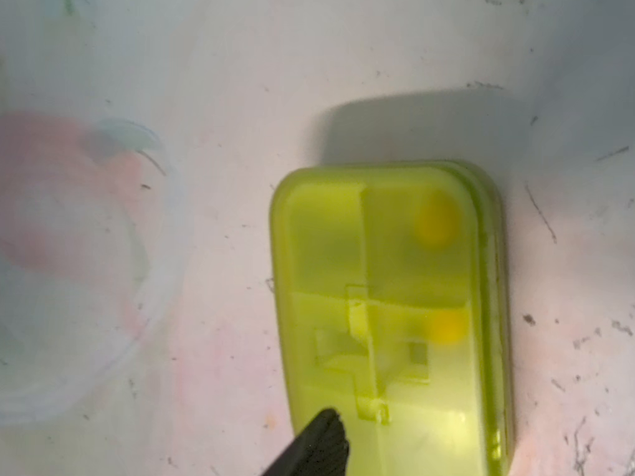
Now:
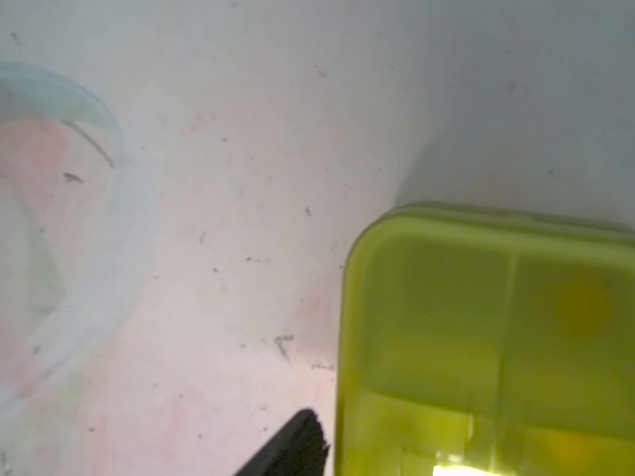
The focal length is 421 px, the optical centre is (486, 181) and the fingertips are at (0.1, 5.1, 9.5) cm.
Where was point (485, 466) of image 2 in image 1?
[367, 339]
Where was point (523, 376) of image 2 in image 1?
[381, 271]
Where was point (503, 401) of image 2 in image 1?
[372, 293]
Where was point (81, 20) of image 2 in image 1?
[138, 83]
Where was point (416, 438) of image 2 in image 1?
[324, 329]
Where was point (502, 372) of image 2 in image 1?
[369, 274]
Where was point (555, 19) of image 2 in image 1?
[396, 19]
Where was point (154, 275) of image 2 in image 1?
[194, 245]
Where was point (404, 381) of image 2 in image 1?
[314, 285]
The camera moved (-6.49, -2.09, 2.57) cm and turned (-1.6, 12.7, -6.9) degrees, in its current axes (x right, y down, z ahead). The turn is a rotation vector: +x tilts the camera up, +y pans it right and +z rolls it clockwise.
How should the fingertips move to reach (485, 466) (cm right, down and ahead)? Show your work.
Same point in image 1: (367, 339)
Lens distortion: small
With the camera's turn undone = (367, 339) rotated by (1.6, -12.7, 6.9) degrees = (240, 318)
Disparity in x = 240 - 485 = -245 px
Pixels from centre = 240 - 486 = -246 px
Depth = (focal length × move right - pixels from centre × move ahead) / disparity = (421 × (-6.49) - (-246) × 2.57) / (-245) = (-2732.29 - (-632.22)) / (-245) = -2100.07 / (-245) = 8.6 cm
Right of the camera ≈ 0.0 cm
Down from the camera ≈ 5.4 cm
Offset = (right, down, depth) - fingertips = (0.0, 5.4, 8.6) - (0.1, 5.1, 9.5) = (-0.1, 0.3, -0.9) cm
Would closing now pinch that exact spot? yes
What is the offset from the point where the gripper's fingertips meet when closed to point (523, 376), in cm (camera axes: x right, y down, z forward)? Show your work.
Same point in image 1: (381, 271)
Lens distortion: small
With the camera's turn undone = (381, 271) rotated by (1.6, -12.7, 6.9) degrees = (265, 246)
Disparity in x = 265 - 523 = -258 px
Pixels from centre = 265 - 486 = -221 px
Depth = (focal length × move right - pixels from centre × move ahead) / disparity = (421 × (-6.49) - (-221) × 2.57) / (-258) = (-2732.29 - (-567.97)) / (-258) = -2164.32 / (-258) = 8.4 cm
Right of the camera ≈ 0.7 cm
Down from the camera ≈ 3.6 cm
Offset = (right, down, depth) - fingertips = (0.7, 3.6, 8.4) - (0.1, 5.1, 9.5) = (0.6, -1.5, -1.1) cm
Would closing now pinch that exact spot? no
